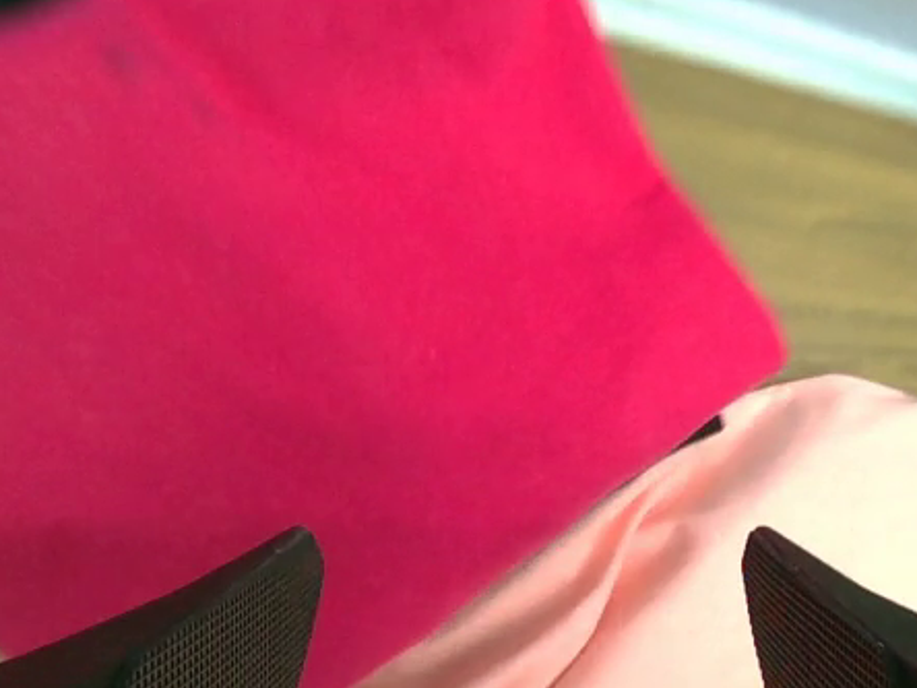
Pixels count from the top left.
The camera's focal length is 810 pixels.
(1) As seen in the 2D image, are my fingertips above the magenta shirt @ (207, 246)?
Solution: Nope
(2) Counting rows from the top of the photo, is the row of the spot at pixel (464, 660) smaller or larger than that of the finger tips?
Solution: Larger
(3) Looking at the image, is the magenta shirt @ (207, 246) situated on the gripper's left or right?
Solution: Left
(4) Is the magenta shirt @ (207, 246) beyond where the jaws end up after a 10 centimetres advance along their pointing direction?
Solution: Nope
